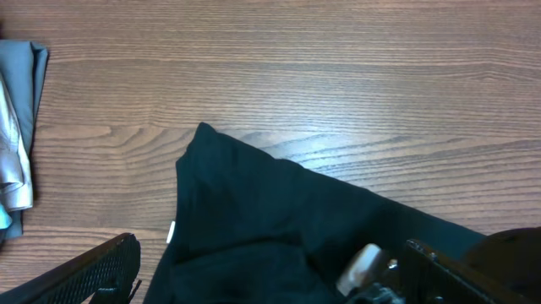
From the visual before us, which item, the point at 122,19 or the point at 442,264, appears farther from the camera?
the point at 122,19

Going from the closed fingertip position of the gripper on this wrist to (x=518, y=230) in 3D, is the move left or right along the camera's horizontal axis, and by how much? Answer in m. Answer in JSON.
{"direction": "right", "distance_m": 0.140}

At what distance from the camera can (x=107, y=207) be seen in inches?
12.77

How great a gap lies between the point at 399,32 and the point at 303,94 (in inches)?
6.20

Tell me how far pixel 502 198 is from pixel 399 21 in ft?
0.863

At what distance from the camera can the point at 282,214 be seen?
32.0 cm

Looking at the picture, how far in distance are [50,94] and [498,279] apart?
18.05 inches

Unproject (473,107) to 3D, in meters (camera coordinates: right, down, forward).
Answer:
(0.263, -0.059, 0.354)

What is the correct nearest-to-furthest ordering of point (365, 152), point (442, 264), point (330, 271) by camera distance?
point (442, 264), point (330, 271), point (365, 152)

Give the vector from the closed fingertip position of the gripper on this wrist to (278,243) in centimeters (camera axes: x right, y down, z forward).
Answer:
(0.9, 7.1, 22.0)

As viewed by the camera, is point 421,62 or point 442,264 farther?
point 421,62

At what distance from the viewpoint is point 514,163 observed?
0.345 m

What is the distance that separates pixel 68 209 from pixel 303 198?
11.01 inches

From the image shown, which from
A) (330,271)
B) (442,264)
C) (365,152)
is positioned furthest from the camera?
(365,152)

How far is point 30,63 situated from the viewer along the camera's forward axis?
1.050ft

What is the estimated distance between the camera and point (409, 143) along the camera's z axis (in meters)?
0.345

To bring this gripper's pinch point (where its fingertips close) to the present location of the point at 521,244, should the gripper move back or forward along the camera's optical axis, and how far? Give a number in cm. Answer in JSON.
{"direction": "forward", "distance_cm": 4.7}

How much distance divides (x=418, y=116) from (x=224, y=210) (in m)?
0.270

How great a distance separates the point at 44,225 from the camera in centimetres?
31.9

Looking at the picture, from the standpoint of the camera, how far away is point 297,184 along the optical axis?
0.323m

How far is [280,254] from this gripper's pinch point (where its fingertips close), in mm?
229

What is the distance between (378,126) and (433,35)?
149 millimetres

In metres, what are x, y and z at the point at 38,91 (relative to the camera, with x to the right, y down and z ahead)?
(-0.289, -0.076, 0.336)

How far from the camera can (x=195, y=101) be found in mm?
344

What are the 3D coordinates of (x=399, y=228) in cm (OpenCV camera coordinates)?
(15.0, 8.9, 32.1)

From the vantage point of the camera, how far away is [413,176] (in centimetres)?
34.0
